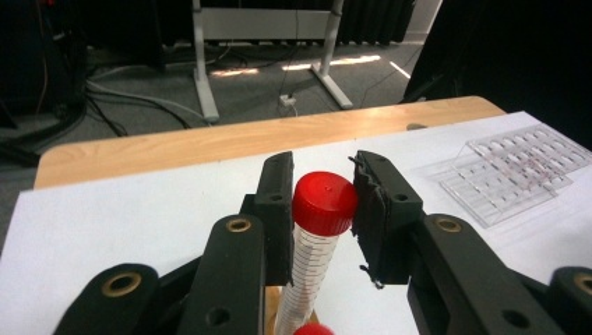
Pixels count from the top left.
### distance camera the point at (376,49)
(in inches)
95.9 inches or so.

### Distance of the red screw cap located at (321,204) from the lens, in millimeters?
About 90 millimeters.

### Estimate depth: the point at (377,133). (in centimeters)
Approximately 50.5 centimeters.

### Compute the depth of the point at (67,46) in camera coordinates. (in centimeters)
138.1 centimeters from the camera.

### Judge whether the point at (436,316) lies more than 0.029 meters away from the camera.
Yes.

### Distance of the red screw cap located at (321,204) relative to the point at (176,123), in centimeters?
Close to 147.0 centimeters.

